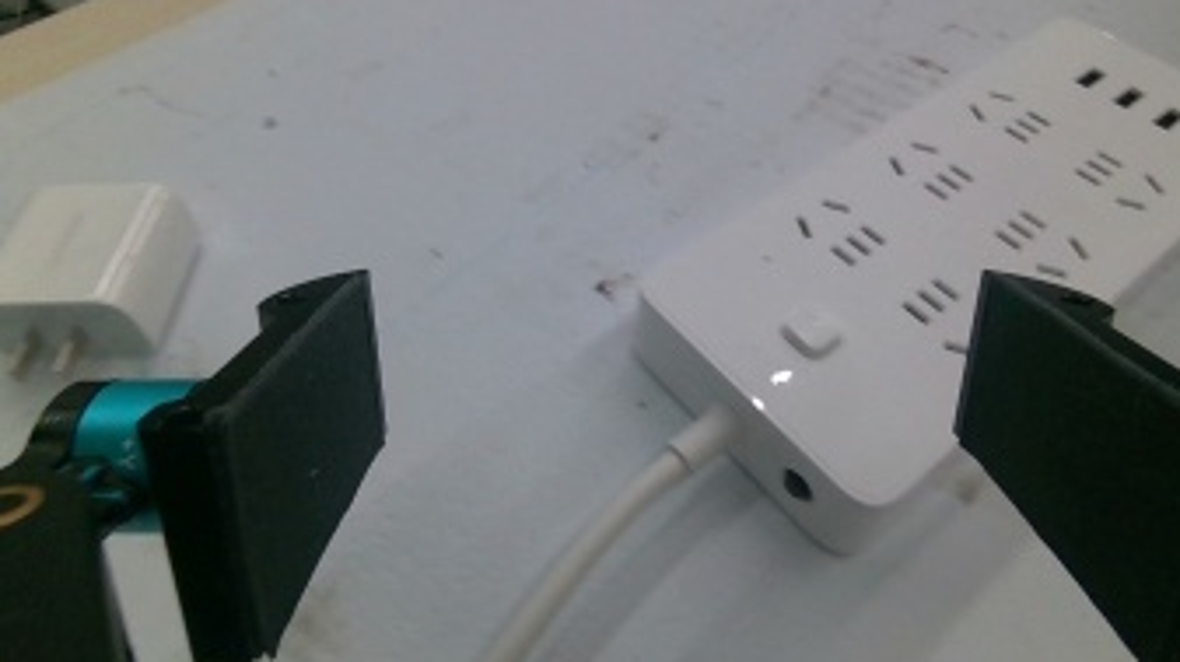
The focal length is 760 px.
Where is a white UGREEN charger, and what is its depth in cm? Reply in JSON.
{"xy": [78, 288], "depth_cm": 20.9}
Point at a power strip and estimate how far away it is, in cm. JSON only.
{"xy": [1052, 169], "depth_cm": 23.5}
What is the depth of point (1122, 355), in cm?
7.8
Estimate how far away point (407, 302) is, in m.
0.242
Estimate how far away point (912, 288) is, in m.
0.207
